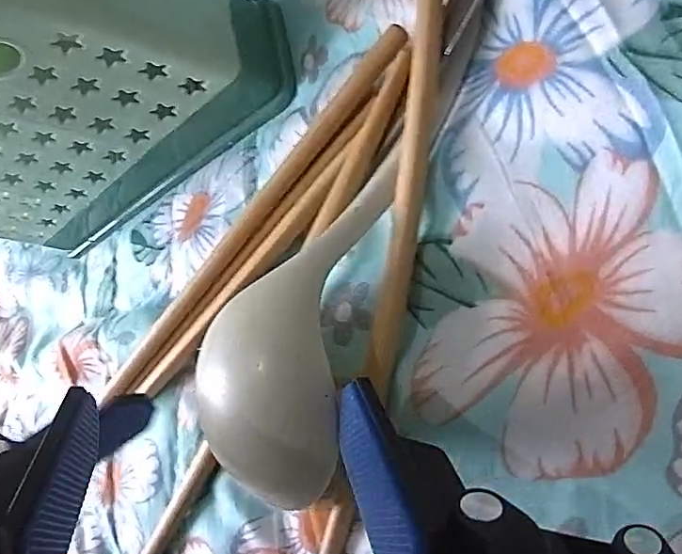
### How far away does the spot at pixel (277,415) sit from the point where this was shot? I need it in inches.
5.2 inches, roughly.

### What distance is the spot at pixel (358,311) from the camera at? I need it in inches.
Around 6.2 inches.

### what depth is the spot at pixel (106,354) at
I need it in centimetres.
The camera is 23.8 centimetres from the spot at pixel (106,354).

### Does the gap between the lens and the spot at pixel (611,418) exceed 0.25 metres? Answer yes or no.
No.

